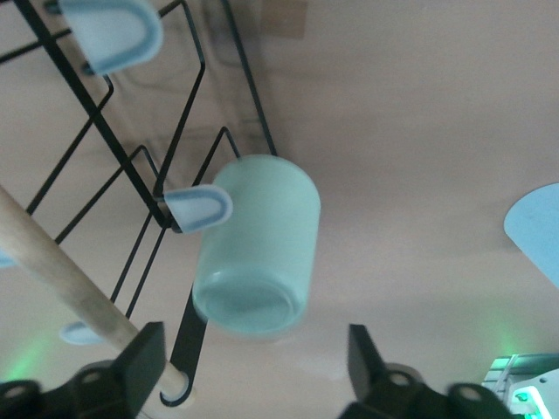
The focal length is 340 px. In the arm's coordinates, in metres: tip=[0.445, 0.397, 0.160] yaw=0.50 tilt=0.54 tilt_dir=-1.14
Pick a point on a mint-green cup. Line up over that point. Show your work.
Mint-green cup: at (257, 257)
Where the gripper would land: (262, 303)
Error right in the image ~ -0.002 m
Error up in the image ~ 0.026 m
Image right, in the arm's axes = (cos(yaw), sin(yaw)) = (cos(0.50), sin(0.50)) = (0.878, 0.479)
Image up, in the arm's axes = (-sin(yaw), cos(yaw)) = (-0.479, 0.878)
Move = error right * image right + error up * image up = -0.002 * (0.878, 0.479) + 0.026 * (-0.479, 0.878) = (-0.014, 0.022) m
New position = tip + move = (0.445, 0.397) + (-0.014, 0.022) = (0.431, 0.419) m
Distance to move = sqrt((-0.014)**2 + 0.022**2) = 0.026 m
Lined up to begin with (within 0.02 m)? 0.026 >= 0.02, so no
